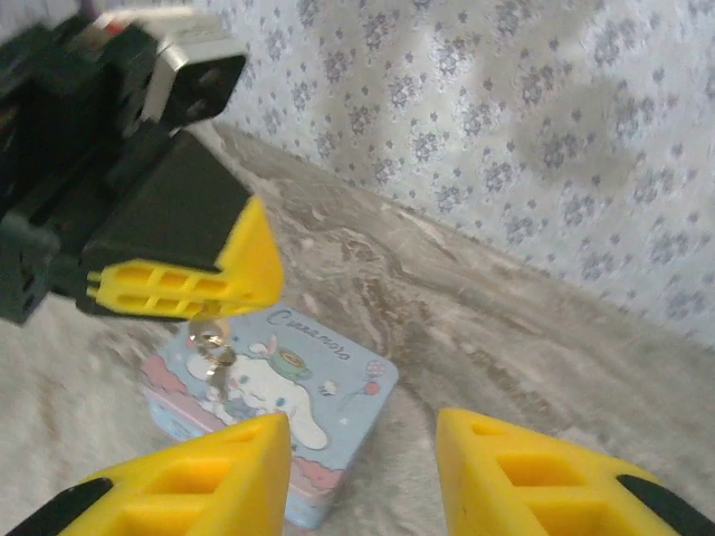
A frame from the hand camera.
Input: tcp to the tin at (330,391) along the approach axis, how far
Output: 0.197m
Input: The tin at (330,391) on the left side of the tool? (Y/N)
Output: Y
